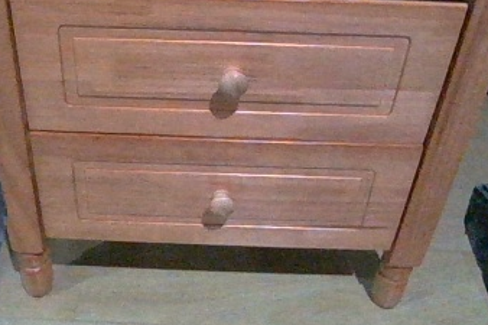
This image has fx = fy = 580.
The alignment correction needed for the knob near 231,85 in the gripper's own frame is 1.4 inches right and 7.0 inches down.
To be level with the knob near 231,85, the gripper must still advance 13.6 inches.
